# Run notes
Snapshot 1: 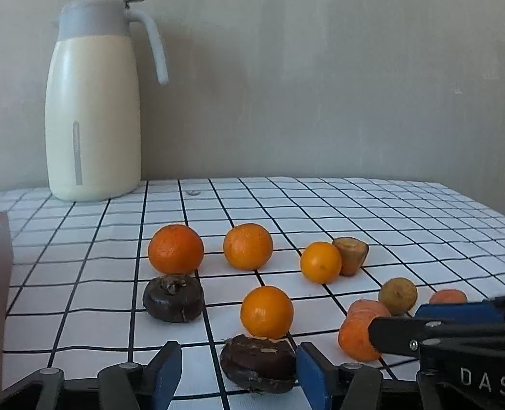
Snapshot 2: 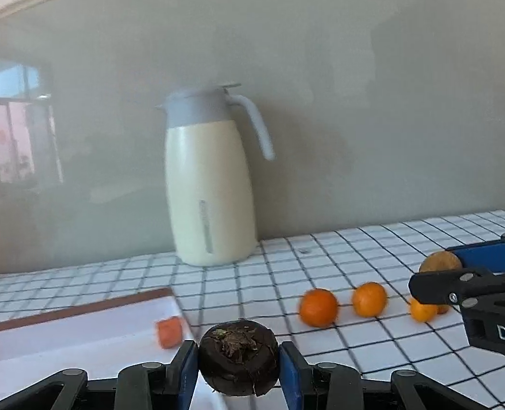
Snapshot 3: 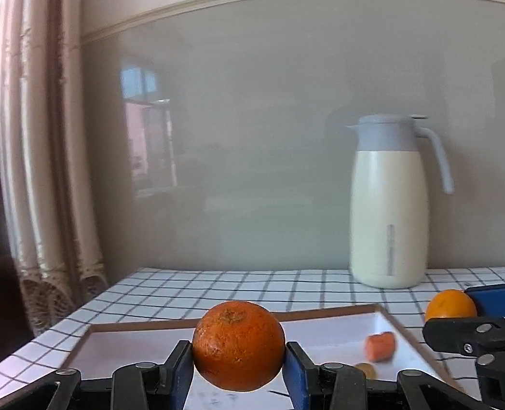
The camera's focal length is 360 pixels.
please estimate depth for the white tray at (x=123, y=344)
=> 14.4 inches
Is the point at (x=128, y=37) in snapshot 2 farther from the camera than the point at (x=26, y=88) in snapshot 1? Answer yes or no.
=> yes
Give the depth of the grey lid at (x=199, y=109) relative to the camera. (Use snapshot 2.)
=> 20.4 inches
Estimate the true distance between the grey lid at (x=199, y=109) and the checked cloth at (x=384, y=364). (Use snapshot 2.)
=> 16.4 inches
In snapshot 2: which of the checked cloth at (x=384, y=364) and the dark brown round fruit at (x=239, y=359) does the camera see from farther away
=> the checked cloth
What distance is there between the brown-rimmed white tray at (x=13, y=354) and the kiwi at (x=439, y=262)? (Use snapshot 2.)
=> 16.6 inches
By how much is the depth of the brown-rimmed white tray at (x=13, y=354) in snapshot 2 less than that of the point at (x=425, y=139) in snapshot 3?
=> 10.7 inches
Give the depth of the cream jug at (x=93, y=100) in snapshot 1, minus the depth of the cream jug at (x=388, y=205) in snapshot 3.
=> -4.7 inches
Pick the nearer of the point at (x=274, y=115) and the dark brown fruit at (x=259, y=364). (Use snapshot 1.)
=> the dark brown fruit at (x=259, y=364)
